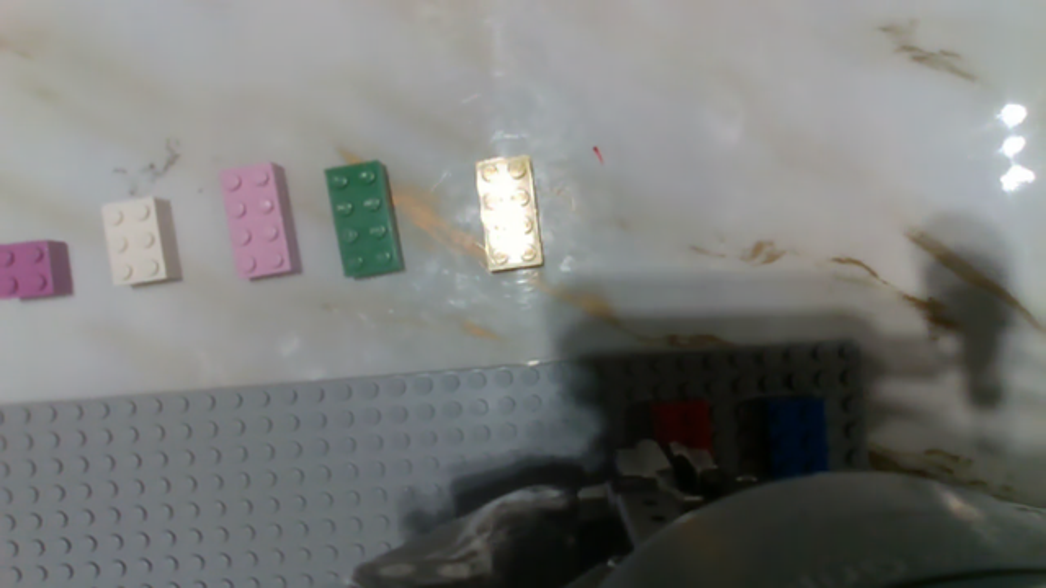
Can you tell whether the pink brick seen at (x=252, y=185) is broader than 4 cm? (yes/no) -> no
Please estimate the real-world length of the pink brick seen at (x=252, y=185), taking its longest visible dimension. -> 3.2 cm
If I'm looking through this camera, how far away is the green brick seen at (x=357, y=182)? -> 21.6 cm
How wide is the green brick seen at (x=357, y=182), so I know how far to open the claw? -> 1.7 cm
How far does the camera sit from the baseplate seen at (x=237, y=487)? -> 22.3 cm
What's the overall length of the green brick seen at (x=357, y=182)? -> 3.2 cm
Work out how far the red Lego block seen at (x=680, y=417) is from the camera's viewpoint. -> 21.9 cm
